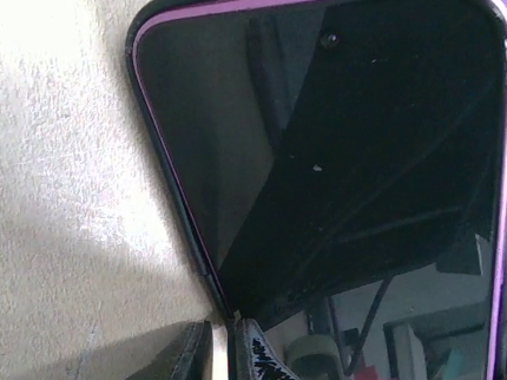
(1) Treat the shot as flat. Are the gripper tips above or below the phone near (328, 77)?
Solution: below
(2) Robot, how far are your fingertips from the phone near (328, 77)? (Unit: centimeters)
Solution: 7.8 cm
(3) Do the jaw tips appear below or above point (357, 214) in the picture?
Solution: below
